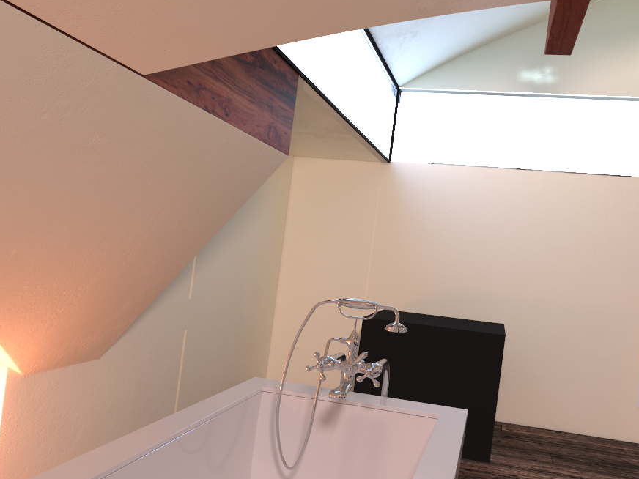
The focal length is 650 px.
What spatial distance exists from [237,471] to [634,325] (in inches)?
141

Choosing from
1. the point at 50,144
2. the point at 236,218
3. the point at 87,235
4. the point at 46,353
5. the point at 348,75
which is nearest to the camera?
the point at 50,144

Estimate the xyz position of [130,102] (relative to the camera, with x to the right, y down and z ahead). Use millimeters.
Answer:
(-496, -358, 1726)

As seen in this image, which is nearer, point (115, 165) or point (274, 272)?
point (115, 165)

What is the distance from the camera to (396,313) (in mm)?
2042

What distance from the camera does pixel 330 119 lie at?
3.75 meters

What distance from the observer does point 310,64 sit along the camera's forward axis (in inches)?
123

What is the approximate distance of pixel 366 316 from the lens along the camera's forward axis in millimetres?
4093

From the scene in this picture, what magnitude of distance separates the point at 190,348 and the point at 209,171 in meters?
1.86

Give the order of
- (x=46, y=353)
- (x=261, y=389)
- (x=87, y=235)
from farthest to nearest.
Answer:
(x=46, y=353)
(x=261, y=389)
(x=87, y=235)

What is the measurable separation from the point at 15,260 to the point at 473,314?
3.72 meters

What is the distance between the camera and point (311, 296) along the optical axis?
17.4ft

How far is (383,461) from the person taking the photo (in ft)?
7.09

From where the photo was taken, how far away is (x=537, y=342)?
4.82 m

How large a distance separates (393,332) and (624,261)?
1948 mm

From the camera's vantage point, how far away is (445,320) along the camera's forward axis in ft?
14.4

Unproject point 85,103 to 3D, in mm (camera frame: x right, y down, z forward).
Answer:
(-567, -329, 1599)

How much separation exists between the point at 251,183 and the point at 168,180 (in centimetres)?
60

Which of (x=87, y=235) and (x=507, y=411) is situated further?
(x=507, y=411)

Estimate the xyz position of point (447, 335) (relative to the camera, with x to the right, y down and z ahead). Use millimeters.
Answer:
(775, 584, 3904)

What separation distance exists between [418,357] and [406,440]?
5.96 ft

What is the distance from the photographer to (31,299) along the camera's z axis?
2139 millimetres

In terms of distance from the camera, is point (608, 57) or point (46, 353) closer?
point (46, 353)
